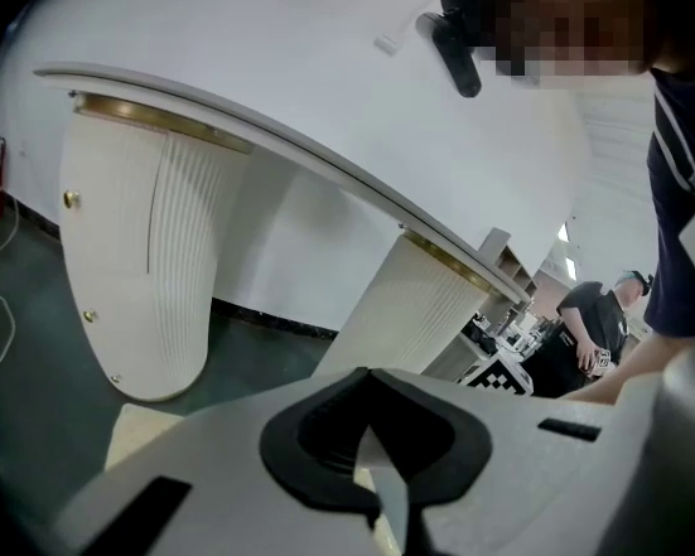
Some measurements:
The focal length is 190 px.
Estimate the true distance between point (372, 247) and point (426, 130).
A) 54.1 centimeters
B) 471.7 centimeters
C) 111.3 centimeters
D) 229.2 centimeters
Answer: A
Checking: how far is point (302, 312) from my camera right now?
A) 92.0 centimeters
B) 44.0 centimeters
Answer: A
From the camera, how far is point (220, 238)?
A) 86.9 centimeters
B) 40.4 centimeters
Answer: B
What's the as-the-crow-flies distance from point (312, 158) to point (467, 202)?
A) 53.8 centimeters
B) 31.7 centimeters
C) 91.1 centimeters
Answer: C
Checking: how far is point (426, 130) from my camera right now?
A) 259.1 centimeters
B) 158.8 centimeters
C) 59.7 centimeters
D) 97.3 centimeters
Answer: C
